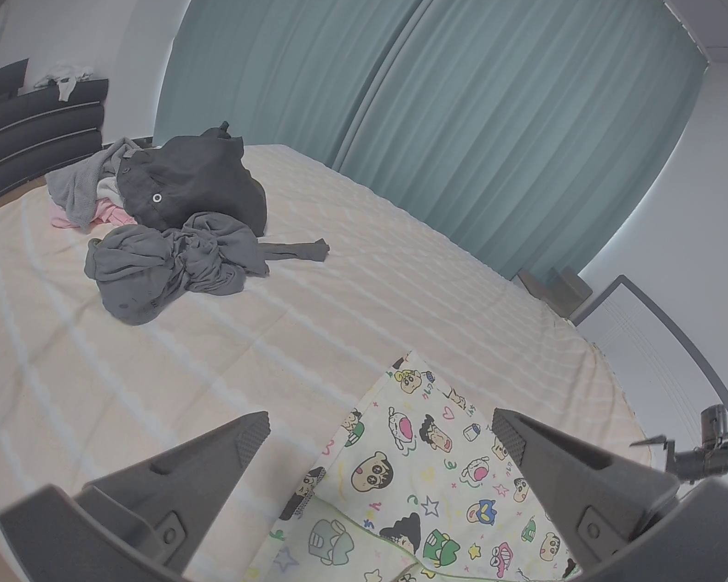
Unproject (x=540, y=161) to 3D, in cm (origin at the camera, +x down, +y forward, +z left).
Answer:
(-73.6, 102.8, -97.7)

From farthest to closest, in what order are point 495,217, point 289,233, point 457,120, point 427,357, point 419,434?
point 495,217 → point 457,120 → point 289,233 → point 427,357 → point 419,434

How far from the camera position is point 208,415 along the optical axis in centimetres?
20.3

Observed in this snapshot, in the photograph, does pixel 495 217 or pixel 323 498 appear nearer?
pixel 323 498

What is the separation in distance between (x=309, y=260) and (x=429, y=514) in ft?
1.517

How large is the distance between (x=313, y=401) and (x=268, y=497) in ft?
0.391

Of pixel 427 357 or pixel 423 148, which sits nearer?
pixel 427 357

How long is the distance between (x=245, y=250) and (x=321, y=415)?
0.268 m

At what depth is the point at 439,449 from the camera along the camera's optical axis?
28.0cm

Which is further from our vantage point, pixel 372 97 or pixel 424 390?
pixel 372 97

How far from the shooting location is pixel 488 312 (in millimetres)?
694

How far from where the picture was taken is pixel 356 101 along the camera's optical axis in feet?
3.585

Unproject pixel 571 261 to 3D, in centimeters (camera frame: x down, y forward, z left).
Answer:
(-21.3, 129.0, -142.7)

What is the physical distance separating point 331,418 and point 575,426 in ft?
2.106

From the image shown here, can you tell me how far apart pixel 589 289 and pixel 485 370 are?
1.300 meters

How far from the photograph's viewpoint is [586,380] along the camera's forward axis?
21.97 inches

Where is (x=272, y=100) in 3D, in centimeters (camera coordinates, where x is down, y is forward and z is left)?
(-116.6, 118.2, 57.7)

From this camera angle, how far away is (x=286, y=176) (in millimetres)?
777

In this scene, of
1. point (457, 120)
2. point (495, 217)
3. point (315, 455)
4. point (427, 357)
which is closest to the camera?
point (315, 455)

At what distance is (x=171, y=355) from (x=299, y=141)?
57.21 inches

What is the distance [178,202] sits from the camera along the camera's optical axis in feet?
0.922

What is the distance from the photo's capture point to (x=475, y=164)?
114.6cm

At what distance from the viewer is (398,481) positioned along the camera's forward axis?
0.225 m
